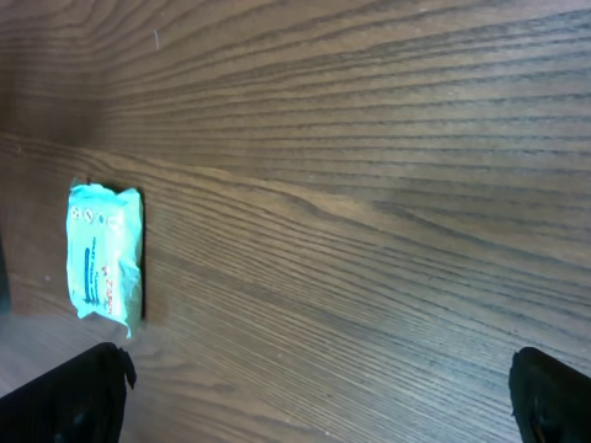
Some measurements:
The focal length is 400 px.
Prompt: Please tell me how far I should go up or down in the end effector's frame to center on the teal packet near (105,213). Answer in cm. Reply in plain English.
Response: Move the gripper 5.3cm down.

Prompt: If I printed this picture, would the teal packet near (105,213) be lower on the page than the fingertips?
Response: No.

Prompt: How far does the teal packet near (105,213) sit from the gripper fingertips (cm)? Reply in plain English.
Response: About 27.8cm.

